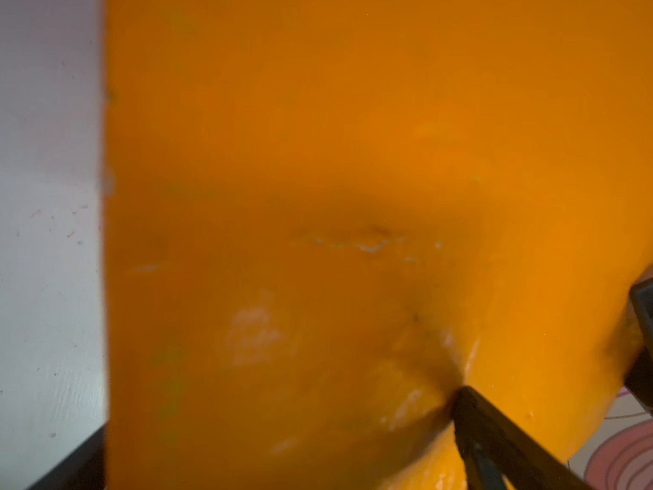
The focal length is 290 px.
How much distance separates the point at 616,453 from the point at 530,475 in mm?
758

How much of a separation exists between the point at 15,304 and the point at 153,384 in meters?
0.309

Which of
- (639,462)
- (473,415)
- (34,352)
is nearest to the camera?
(473,415)

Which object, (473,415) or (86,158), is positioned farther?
(86,158)

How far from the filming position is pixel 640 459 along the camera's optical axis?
1.813 feet

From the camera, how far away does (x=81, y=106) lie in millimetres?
304

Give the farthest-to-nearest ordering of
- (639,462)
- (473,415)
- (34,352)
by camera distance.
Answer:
(639,462)
(34,352)
(473,415)

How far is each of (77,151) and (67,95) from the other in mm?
59

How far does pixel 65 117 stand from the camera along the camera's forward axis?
297 millimetres

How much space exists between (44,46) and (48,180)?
13.9cm

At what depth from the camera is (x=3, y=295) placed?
0.889 feet

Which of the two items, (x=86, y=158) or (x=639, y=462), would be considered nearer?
(x=86, y=158)

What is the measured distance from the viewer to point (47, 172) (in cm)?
28.9

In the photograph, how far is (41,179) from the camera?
286 mm

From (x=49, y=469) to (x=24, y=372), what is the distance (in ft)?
0.344

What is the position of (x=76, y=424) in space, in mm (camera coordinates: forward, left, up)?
(303, 283, -189)

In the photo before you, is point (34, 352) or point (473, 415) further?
point (34, 352)

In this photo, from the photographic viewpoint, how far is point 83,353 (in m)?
0.306

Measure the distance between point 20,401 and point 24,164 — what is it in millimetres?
236

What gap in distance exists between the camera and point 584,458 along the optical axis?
1.952 ft

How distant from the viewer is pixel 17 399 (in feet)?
0.911

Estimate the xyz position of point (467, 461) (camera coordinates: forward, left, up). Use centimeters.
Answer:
(9.0, -4.2, -6.0)

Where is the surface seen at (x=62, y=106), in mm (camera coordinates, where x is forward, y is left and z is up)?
(295, 297, 145)
